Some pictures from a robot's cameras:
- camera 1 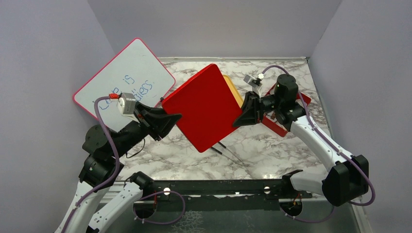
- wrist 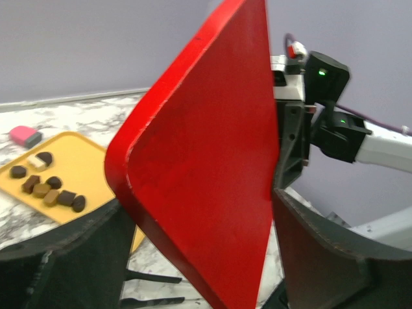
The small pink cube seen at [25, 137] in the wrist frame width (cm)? ~6.1 cm
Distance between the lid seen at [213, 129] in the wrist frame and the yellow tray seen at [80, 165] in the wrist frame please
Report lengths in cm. ~55.2 cm
